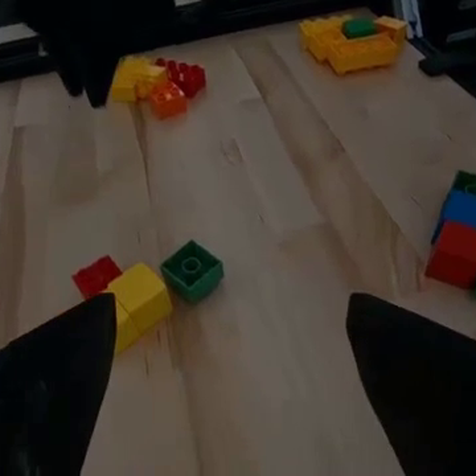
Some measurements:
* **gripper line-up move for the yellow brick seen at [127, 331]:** left: 5.8 centimetres, down: 9.6 centimetres
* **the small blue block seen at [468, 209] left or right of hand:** right
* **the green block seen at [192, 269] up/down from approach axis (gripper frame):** down: 6.8 centimetres
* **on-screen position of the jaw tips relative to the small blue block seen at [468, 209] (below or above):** below
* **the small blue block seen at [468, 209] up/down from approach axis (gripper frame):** down: 2.4 centimetres
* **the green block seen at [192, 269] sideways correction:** left: 1.6 centimetres
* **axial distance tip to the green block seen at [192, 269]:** 18.6 centimetres
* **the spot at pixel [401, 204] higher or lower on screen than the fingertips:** higher
